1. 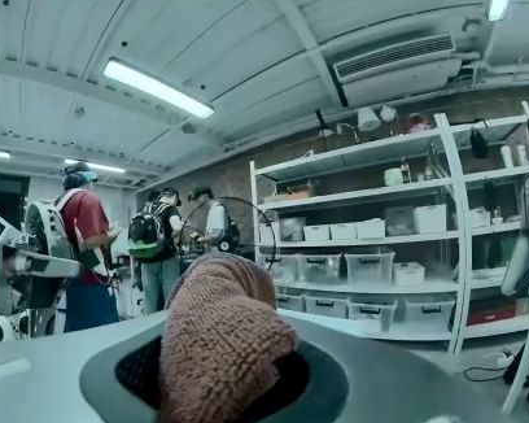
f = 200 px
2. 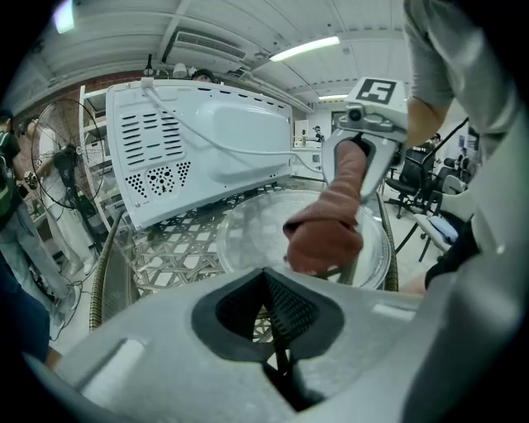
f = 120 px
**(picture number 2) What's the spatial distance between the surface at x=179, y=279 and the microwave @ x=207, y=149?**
0.22 meters

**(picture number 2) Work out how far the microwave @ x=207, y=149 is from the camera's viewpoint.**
0.21 meters

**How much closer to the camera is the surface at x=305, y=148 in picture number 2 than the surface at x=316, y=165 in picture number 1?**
0.92 meters

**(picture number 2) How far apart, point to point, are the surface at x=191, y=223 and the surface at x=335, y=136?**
0.30 meters

